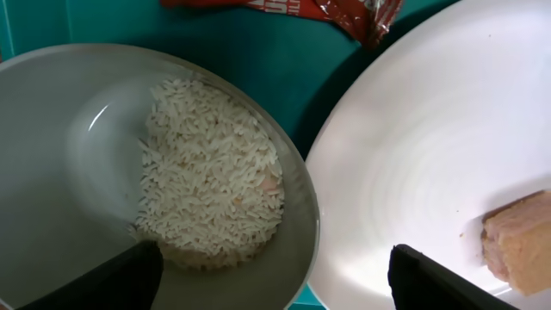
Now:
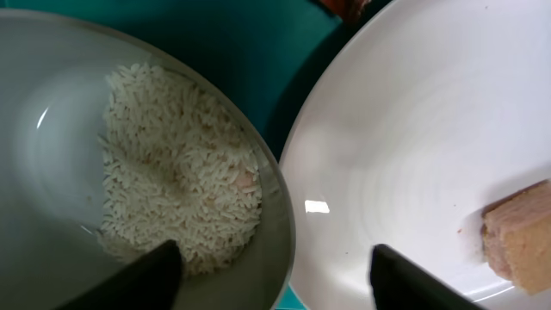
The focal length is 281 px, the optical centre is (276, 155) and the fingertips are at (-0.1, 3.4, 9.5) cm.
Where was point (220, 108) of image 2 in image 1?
[251, 119]
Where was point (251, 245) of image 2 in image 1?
[273, 242]
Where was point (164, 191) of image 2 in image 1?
[196, 191]
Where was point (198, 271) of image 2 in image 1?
[222, 265]
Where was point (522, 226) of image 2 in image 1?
[519, 231]
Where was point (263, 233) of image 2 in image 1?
[285, 231]
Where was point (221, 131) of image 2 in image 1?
[251, 139]
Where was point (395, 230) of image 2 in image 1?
[403, 232]
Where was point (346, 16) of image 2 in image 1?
[365, 42]
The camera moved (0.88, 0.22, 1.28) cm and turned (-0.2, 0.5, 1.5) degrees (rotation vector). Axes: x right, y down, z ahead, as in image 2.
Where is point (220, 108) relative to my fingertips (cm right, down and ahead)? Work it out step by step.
In image 1: (251, 119)
Lens distortion: small
With the camera's turn undone = (251, 119) rotated by (0.2, -0.5, -1.5) degrees = (248, 119)
Parallax in x = 248 - 220 = 28 px
Pixels from centre = 248 - 276 = -28 px
Depth = (focal length * move right - pixels from centre * move ahead) / parallax = (281 * 0.88 - (-28) * 1.28) / 28 = (247.28 - (-35.84)) / 28 = 283.12 / 28 = 10.1 cm
Right of the camera = (x - centre x) * depth / focal length = (220 - 276) * 10.1 / 281 = -2.0 cm
Down from the camera = (y - centre y) * depth / focal length = (108 - 155) * 10.1 / 281 = -1.7 cm
Offset = (right, down, depth) - fingertips = (-2.0, -1.7, 10.1) - (-0.1, 3.4, 9.5) = (-1.9, -5.1, 0.6) cm
Between the fingers? no
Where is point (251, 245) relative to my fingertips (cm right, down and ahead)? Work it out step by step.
In image 1: (273, 242)
Lens distortion: small
With the camera's turn undone = (273, 242) rotated by (0.2, -0.5, -1.5) degrees = (273, 241)
Parallax in x = 273 - 251 = 22 px
Pixels from centre = 273 - 276 = -3 px
Depth = (focal length * move right - pixels from centre * move ahead) / parallax = (281 * 0.88 - (-3) * 1.28) / 22 = (247.28 - (-3.84)) / 22 = 251.12 / 22 = 11.4 cm
Right of the camera = (x - centre x) * depth / focal length = (251 - 276) * 11.4 / 281 = -1.0 cm
Down from the camera = (y - centre y) * depth / focal length = (245 - 155) * 11.4 / 281 = 3.7 cm
Offset = (right, down, depth) - fingertips = (-1.0, 3.7, 11.4) - (-0.1, 3.4, 9.5) = (-0.9, 0.3, 1.9) cm
Between the fingers? no
